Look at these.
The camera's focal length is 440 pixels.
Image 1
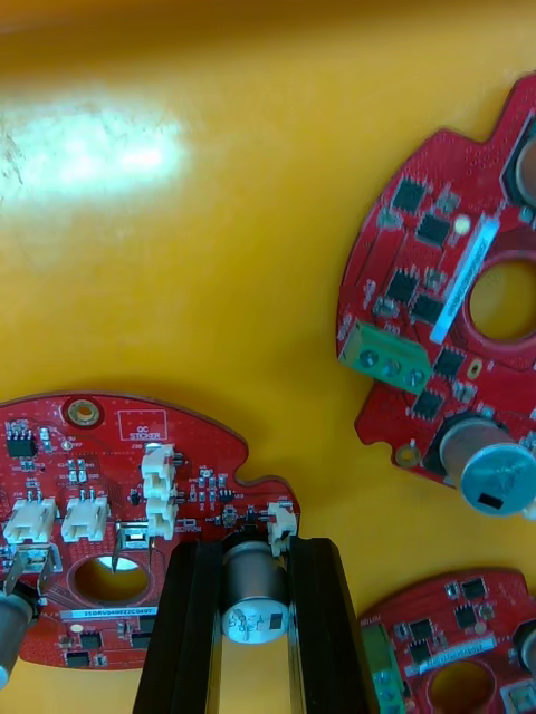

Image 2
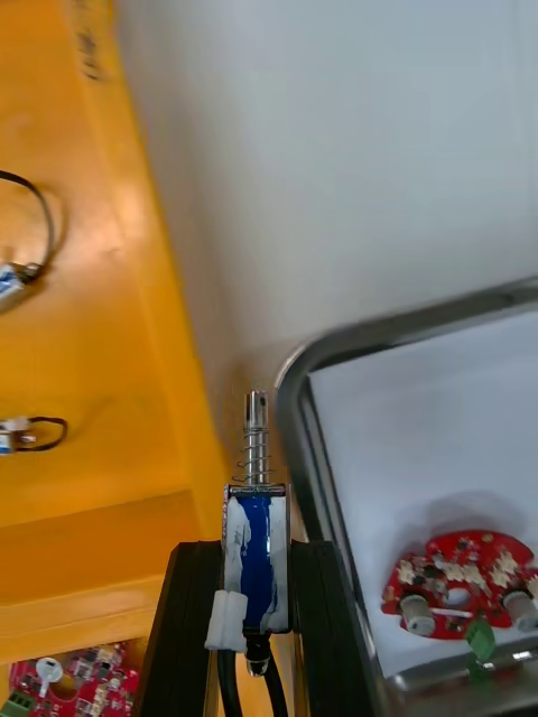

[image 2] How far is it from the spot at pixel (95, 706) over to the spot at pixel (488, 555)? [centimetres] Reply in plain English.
The straight-line distance between the spot at pixel (95, 706) and the spot at pixel (488, 555) is 25.3 centimeters.
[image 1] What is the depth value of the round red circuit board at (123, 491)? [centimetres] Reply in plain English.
From the lens, the round red circuit board at (123, 491) is about 9.9 centimeters away.
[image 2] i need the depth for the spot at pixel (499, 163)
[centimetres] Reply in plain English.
From where the picture was taken, the spot at pixel (499, 163) is about 22.8 centimeters away.
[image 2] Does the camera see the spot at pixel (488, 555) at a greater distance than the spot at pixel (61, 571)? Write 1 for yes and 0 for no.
1
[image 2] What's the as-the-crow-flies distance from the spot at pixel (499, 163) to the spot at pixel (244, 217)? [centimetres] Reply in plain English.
Measured point to point, the spot at pixel (499, 163) and the spot at pixel (244, 217) are 13.6 centimeters apart.
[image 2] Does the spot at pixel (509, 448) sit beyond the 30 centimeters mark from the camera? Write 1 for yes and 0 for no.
0
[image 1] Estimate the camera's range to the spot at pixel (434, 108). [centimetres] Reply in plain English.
The distance between the lens and the spot at pixel (434, 108) is 9.0 centimeters.
